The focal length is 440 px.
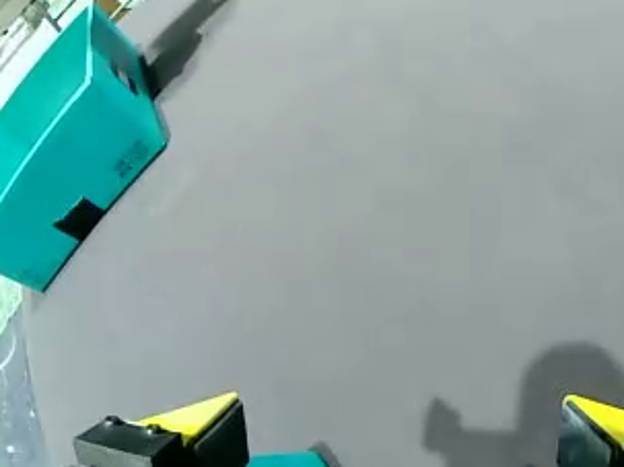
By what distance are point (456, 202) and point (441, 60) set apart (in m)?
0.159

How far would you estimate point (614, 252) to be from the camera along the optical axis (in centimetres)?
24.5

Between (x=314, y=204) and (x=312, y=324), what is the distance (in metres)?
0.104

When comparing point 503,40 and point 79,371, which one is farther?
point 79,371

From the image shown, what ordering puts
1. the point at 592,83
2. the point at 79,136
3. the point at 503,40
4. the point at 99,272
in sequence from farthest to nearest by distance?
the point at 99,272 > the point at 79,136 > the point at 503,40 > the point at 592,83

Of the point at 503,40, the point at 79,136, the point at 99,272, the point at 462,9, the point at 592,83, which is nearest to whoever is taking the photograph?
the point at 592,83

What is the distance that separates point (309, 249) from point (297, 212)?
40 millimetres

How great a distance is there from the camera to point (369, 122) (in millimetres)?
389

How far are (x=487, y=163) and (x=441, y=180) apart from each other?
0.126 feet

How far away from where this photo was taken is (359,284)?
0.328m

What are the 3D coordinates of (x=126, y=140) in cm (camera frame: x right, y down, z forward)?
(-23.0, -11.0, 49.0)

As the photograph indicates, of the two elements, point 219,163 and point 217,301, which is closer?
point 217,301

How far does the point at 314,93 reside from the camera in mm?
440

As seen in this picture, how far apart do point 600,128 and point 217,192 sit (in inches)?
14.28

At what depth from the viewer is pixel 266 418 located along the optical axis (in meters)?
0.320

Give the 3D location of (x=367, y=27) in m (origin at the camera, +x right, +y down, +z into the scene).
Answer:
(0.052, -0.233, 0.453)

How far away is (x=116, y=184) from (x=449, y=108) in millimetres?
408

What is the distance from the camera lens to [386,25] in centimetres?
44.2

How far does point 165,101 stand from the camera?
22.81 inches

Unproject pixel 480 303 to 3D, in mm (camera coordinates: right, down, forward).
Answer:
(114, 48, 279)

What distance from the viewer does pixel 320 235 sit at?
362 millimetres

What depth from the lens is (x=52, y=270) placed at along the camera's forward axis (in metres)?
0.540

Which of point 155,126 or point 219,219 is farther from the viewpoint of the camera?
point 155,126
